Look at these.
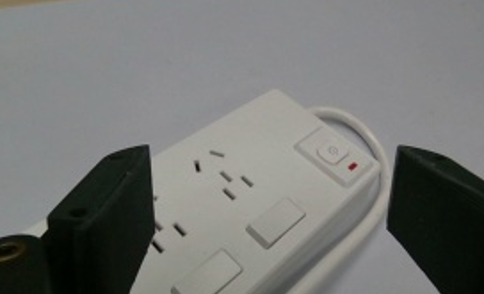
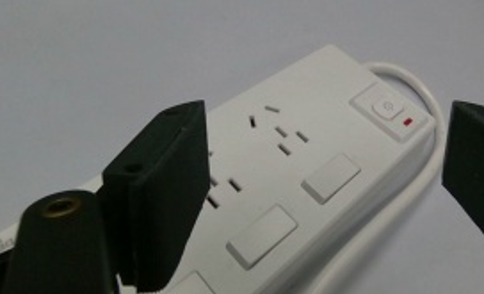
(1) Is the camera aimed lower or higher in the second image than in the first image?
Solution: Lower
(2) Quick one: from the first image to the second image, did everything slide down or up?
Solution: Up
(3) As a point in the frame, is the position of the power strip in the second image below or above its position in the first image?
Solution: Above
